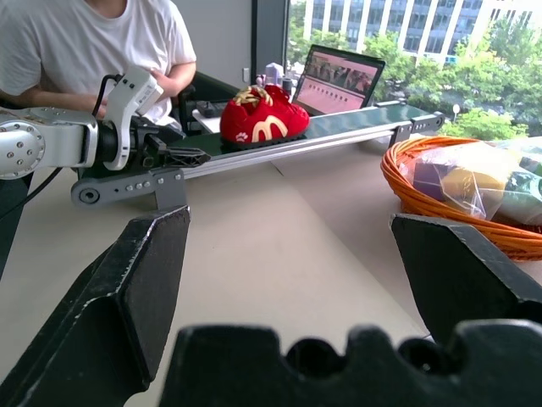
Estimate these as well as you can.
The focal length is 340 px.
Give an estimate of the overall length of the red shoe. Round it.

It measures roughly 13 centimetres.

Not the length, the width: how wide is the red shoe? Round it.

Best guess: 9 centimetres.

Estimate how far from the lens the red shoe is. Round it.

Depth: 49 centimetres.

What distance is the orange basket from the camera at? Round it.

30 centimetres, roughly.

